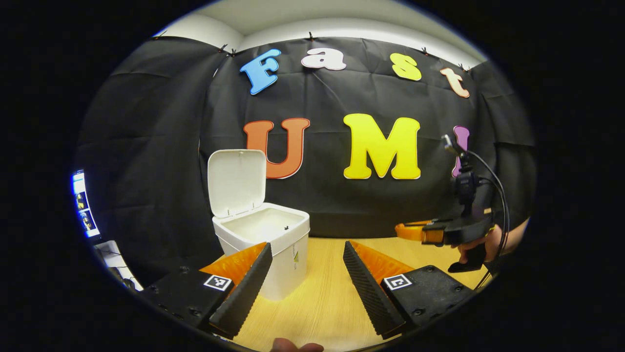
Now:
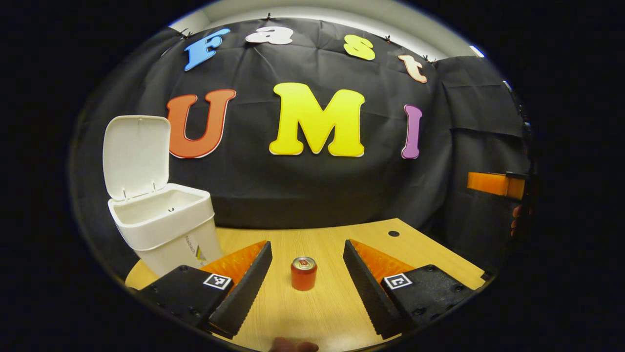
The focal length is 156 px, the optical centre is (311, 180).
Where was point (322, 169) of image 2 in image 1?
[386, 189]
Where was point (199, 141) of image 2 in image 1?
[281, 164]
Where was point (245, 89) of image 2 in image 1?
[316, 118]
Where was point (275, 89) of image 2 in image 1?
[345, 120]
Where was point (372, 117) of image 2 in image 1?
[427, 142]
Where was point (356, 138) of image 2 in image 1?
[414, 163]
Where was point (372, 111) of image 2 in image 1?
[426, 136]
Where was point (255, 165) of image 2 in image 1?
[329, 184]
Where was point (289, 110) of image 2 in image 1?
[358, 140]
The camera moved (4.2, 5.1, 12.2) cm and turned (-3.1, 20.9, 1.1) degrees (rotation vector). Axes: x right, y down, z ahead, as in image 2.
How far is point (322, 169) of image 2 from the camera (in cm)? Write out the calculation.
Same point in image 1: (386, 189)
Lens distortion: too large to triangulate
Depth ≈ 52.9 cm
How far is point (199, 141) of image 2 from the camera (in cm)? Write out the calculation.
Same point in image 1: (281, 164)
Lens distortion: too large to triangulate
Depth ≈ 43.3 cm
